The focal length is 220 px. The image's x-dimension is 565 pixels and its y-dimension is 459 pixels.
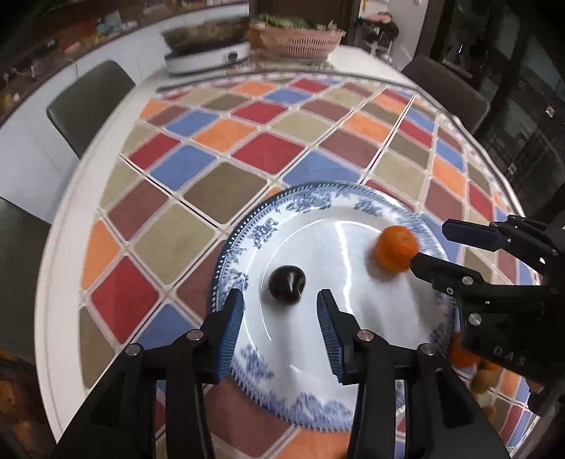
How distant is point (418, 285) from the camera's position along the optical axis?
16.6cm

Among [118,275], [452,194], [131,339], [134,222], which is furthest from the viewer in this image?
[452,194]

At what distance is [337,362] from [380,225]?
0.153 metres

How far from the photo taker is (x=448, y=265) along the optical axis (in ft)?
0.334

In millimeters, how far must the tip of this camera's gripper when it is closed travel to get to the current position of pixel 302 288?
29

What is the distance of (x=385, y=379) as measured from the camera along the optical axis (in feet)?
0.176

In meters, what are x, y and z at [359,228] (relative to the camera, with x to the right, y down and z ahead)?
(0.073, -0.011, 0.192)

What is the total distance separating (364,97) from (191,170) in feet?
1.179

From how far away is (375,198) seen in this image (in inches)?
7.83

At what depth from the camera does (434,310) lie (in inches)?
5.94

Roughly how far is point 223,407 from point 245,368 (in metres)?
0.043

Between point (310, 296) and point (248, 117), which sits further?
point (248, 117)

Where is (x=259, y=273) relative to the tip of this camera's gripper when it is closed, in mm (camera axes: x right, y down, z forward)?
(-16, -9, 38)

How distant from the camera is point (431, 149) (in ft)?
0.907

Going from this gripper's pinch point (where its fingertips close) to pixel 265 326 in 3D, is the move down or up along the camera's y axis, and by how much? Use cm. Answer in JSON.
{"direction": "down", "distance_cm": 2.9}

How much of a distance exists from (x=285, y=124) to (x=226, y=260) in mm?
214

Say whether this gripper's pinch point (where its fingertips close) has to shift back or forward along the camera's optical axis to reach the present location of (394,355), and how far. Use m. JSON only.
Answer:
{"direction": "back", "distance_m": 0.062}

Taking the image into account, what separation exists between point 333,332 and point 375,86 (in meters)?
0.548

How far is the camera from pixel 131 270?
171mm

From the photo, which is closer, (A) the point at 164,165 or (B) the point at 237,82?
(A) the point at 164,165

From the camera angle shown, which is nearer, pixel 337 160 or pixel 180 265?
pixel 180 265

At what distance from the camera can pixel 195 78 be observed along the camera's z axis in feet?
1.263

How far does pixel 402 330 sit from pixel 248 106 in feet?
1.196

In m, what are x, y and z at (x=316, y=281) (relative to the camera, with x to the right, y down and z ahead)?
(0.029, 0.033, 0.170)

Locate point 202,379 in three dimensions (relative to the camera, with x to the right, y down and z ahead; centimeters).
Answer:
(-2.8, 5.1, 6.4)

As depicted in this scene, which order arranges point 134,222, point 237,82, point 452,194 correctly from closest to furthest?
point 134,222
point 452,194
point 237,82

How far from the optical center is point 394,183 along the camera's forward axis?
22.9 centimetres
